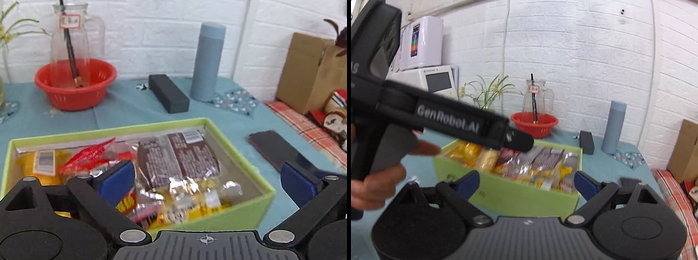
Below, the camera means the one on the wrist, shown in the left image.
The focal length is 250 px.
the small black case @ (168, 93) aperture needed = 5.7 centimeters
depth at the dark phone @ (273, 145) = 49.1 centimeters
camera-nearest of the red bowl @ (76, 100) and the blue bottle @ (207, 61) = the red bowl
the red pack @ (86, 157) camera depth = 25.3 centimeters
